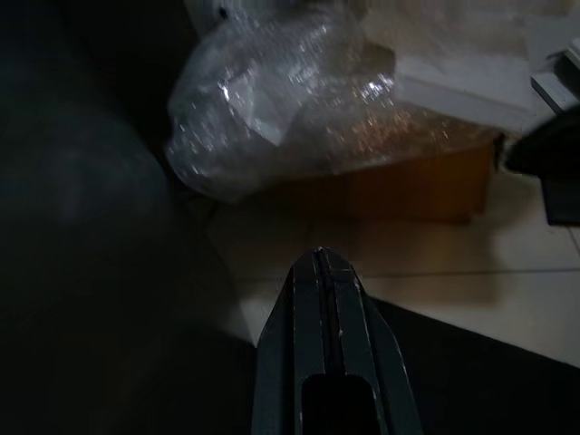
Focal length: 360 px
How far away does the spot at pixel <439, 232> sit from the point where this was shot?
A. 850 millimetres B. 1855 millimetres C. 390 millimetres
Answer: A.
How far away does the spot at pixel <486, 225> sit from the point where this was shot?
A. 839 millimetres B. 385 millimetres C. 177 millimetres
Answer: A.
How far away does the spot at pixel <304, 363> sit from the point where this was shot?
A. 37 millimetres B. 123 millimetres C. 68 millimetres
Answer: C.
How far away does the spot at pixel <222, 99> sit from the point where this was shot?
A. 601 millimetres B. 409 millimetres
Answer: A.
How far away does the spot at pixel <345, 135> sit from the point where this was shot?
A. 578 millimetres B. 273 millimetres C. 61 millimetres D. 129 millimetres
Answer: A.
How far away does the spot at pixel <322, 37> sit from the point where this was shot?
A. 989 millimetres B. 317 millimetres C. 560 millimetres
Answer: C.
